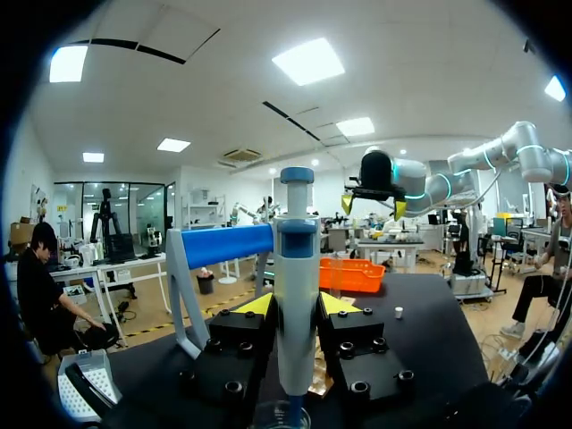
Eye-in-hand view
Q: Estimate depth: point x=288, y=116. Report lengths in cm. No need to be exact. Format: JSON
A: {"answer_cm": 264}
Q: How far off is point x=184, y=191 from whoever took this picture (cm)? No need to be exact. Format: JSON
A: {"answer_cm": 427}
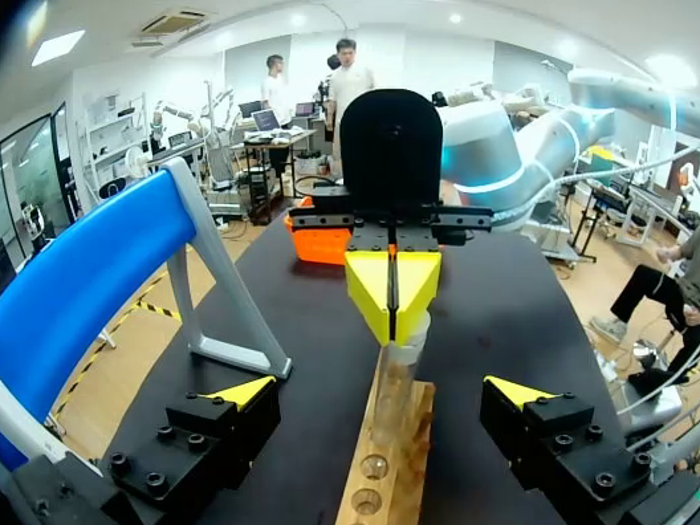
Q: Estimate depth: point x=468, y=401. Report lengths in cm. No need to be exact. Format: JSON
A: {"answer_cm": 29}
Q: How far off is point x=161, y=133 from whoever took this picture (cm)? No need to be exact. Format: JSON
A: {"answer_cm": 212}
